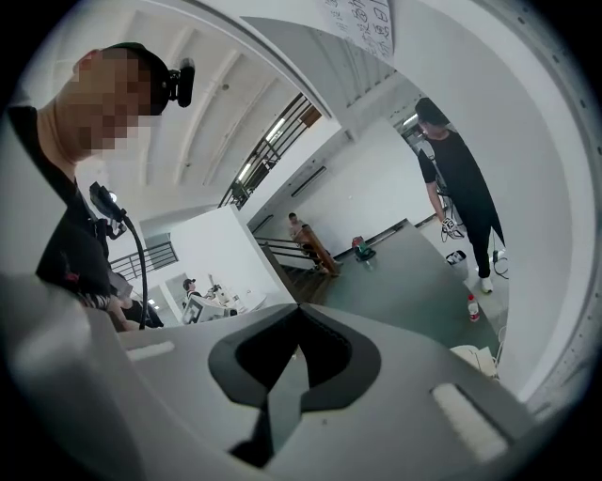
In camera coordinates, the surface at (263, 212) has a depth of 3.89 meters.
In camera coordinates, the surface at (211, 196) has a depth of 5.65 meters.
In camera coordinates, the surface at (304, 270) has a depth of 3.33 meters.
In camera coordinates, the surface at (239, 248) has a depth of 1.89 meters.
